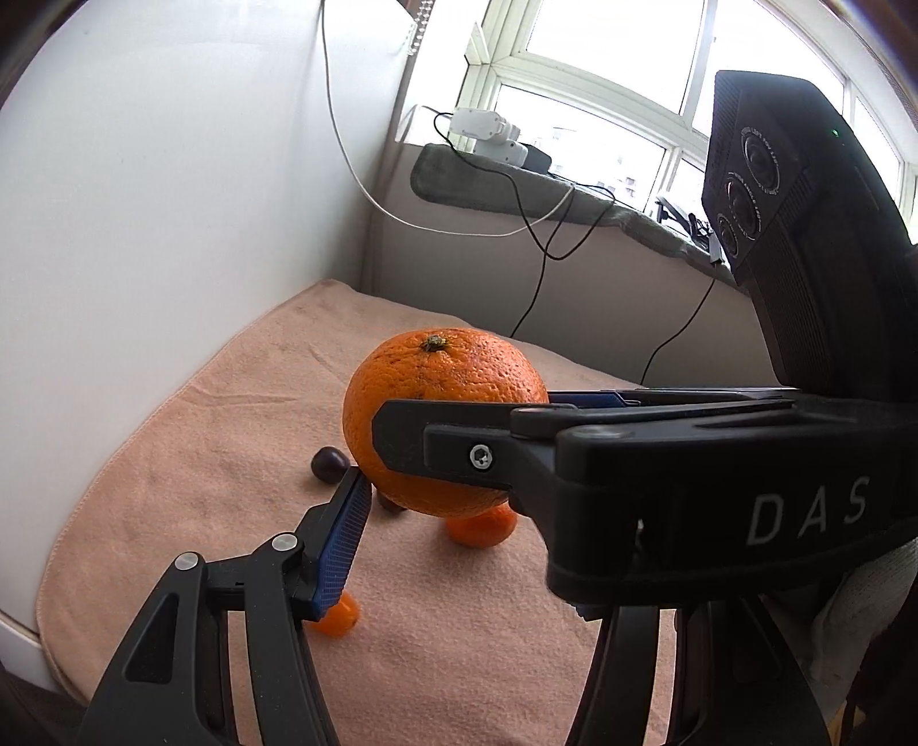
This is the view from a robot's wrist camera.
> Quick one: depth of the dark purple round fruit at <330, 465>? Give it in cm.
19.7
